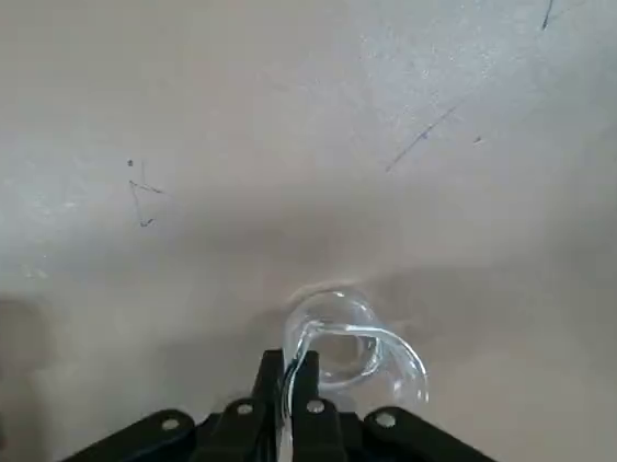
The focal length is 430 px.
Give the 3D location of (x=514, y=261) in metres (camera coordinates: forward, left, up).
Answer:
(0.190, -0.094, -0.014)

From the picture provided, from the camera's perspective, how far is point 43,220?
20.2 centimetres

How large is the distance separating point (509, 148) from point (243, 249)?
0.127m

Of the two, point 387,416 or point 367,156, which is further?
point 367,156

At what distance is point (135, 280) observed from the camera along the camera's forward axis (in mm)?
205

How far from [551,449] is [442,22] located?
0.207 metres

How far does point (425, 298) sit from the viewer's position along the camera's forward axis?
19.6 centimetres

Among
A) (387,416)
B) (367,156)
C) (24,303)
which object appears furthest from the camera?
(24,303)

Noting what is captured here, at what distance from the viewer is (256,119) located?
18.7 centimetres

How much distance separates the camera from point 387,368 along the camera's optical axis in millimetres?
205

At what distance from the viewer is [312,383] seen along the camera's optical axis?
124mm

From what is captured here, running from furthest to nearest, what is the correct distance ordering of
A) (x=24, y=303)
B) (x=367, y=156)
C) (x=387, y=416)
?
1. (x=24, y=303)
2. (x=367, y=156)
3. (x=387, y=416)

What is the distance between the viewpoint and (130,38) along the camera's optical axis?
0.184 m

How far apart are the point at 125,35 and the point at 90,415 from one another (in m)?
0.186

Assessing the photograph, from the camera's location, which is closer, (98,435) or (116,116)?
(116,116)

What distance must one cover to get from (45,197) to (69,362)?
3.28 inches

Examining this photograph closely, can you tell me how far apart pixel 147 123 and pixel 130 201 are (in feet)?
0.122

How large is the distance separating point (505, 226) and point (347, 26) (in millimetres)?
112

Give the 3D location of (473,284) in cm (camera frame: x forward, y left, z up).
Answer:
(19.4, -7.6, -2.4)

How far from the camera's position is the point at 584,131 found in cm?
17.8

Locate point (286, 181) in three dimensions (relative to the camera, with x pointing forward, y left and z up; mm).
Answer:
(191, 10, 23)

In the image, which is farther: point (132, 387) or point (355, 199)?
point (132, 387)

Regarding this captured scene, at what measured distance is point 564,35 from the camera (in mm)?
172
